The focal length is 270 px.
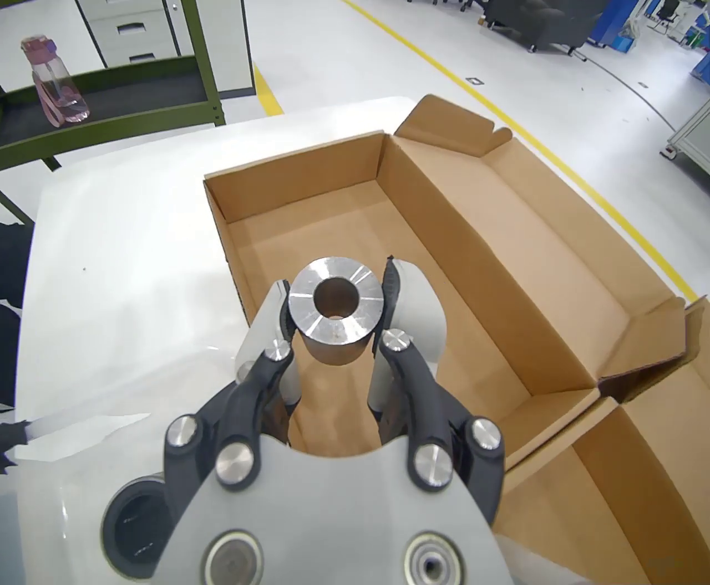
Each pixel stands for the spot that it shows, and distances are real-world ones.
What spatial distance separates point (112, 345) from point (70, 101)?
0.879 metres

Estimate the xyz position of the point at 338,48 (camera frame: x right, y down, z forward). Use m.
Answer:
(-0.049, -1.806, 1.958)

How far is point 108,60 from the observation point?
122.3cm

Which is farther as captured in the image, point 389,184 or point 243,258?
point 389,184

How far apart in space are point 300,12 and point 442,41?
1.344 meters

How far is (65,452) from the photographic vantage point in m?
0.198

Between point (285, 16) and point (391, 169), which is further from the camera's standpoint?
point (285, 16)

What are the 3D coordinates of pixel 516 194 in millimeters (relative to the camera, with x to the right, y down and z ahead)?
(248, -128, 373)

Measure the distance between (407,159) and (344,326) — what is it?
9.64 inches

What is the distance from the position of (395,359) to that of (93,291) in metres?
0.334

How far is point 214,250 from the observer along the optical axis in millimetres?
297

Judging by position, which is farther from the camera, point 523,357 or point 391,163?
point 391,163

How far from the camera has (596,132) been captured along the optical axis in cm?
162.8

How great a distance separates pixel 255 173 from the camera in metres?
0.273

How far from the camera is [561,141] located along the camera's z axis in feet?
4.996

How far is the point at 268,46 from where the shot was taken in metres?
1.924

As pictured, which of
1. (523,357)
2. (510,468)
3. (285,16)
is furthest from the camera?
(285,16)

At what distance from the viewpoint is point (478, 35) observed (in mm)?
2355

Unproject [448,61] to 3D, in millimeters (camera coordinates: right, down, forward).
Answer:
(817, -1746, 1981)

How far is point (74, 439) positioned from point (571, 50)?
4.180 m

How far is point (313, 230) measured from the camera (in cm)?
31.0

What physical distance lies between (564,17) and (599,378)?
11.605ft

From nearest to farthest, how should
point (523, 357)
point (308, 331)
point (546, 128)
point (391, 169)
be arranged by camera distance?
point (308, 331), point (523, 357), point (391, 169), point (546, 128)
